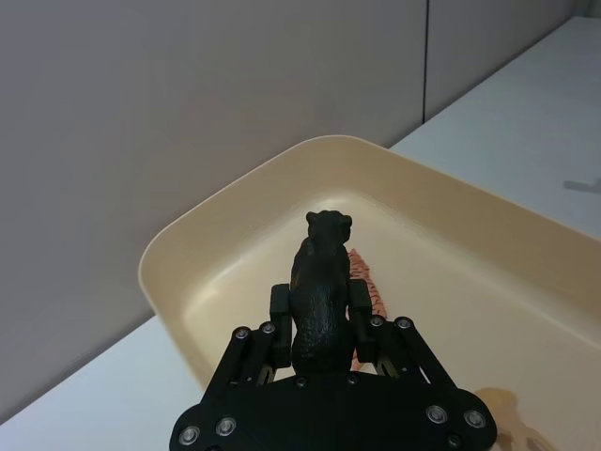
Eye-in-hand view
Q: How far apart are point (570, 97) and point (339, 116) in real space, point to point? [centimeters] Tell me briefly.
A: Approximately 39.0 cm.
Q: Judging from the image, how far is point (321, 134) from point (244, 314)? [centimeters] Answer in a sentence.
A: I'd say 21.1 cm.
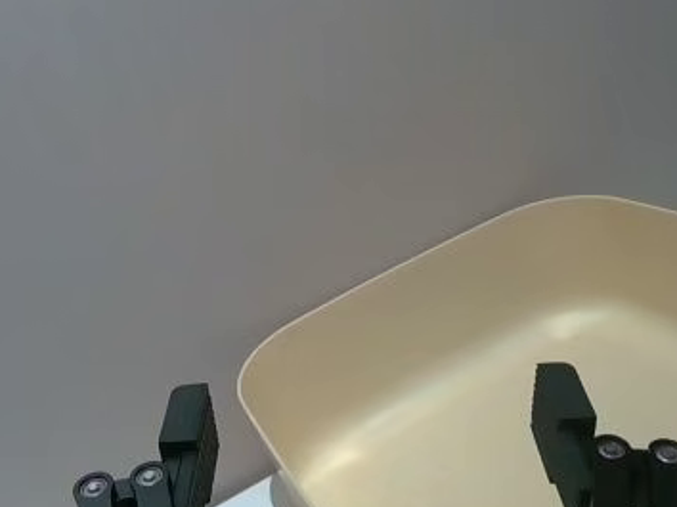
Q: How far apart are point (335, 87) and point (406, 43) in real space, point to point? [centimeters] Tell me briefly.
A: Approximately 5.0 cm.
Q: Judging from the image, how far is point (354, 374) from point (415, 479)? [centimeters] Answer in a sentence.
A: I'd say 6.7 cm.
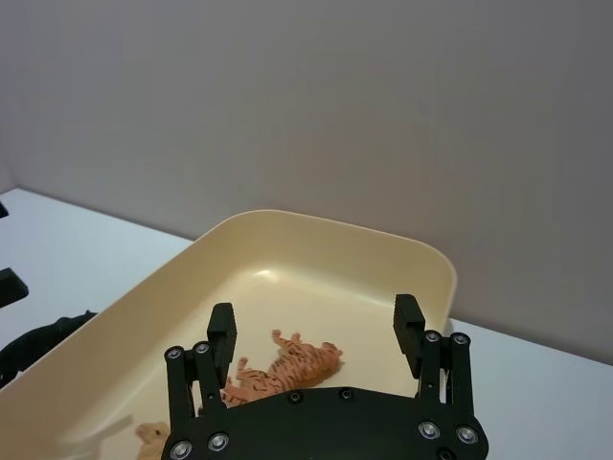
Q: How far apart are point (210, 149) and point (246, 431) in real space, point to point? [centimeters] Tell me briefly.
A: Approximately 35.0 cm.
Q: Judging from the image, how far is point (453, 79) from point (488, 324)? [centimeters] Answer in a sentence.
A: I'd say 23.9 cm.
